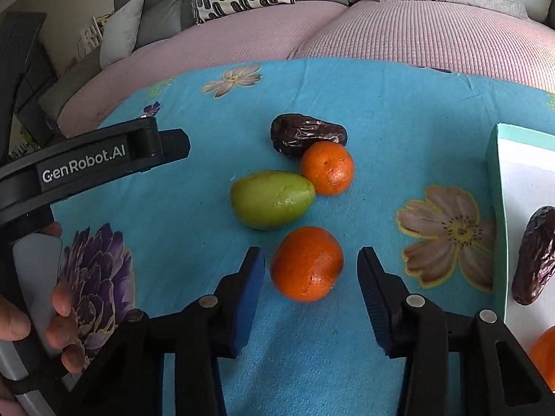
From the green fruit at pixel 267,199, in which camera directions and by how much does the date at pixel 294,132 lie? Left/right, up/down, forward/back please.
right: 14 millimeters, then up: 45 millimeters, then forward: 28 millimeters

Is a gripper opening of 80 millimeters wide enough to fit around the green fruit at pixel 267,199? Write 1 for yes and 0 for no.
1

